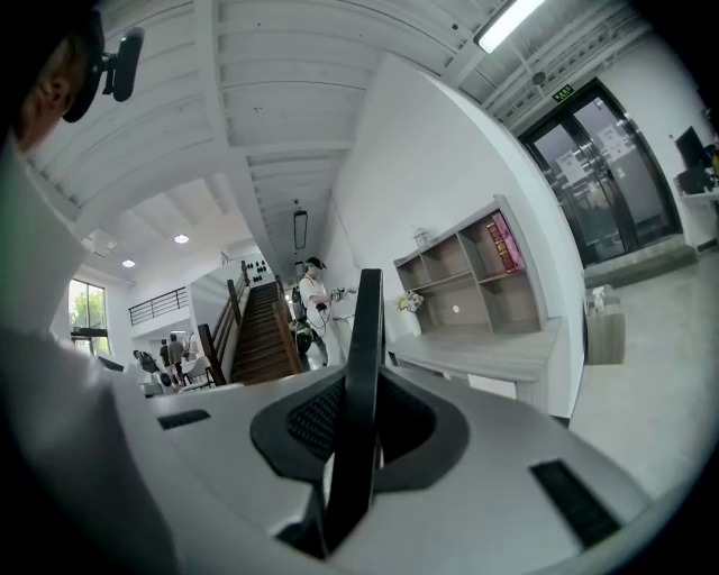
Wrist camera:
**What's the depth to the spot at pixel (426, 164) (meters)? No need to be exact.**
0.92 m

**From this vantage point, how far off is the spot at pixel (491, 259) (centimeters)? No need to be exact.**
76 cm

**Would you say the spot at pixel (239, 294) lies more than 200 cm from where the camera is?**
yes

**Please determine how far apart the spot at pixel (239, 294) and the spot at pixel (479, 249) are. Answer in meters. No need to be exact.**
6.09 m

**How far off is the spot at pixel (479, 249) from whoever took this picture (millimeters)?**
808 mm

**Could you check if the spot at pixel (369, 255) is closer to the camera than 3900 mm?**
yes

